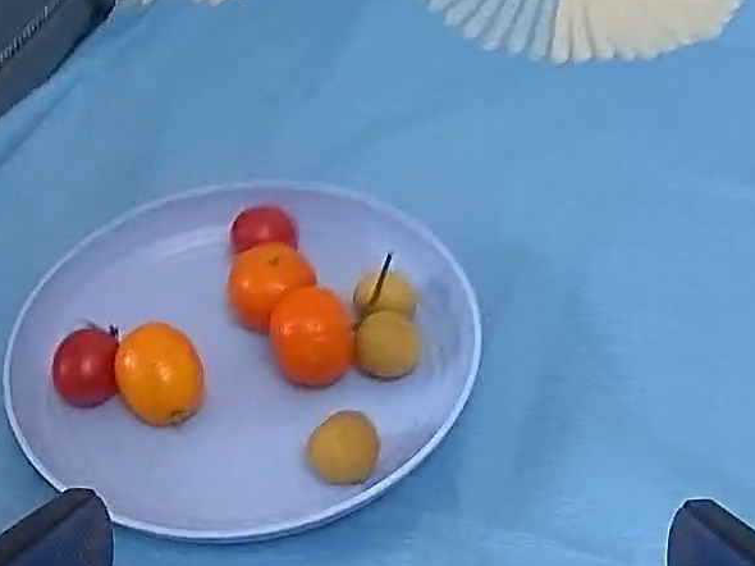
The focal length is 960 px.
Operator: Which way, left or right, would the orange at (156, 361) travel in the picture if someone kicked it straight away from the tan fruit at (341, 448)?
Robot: left
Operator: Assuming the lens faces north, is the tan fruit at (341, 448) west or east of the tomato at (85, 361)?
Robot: east
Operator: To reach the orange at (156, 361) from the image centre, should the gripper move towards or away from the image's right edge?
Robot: away from
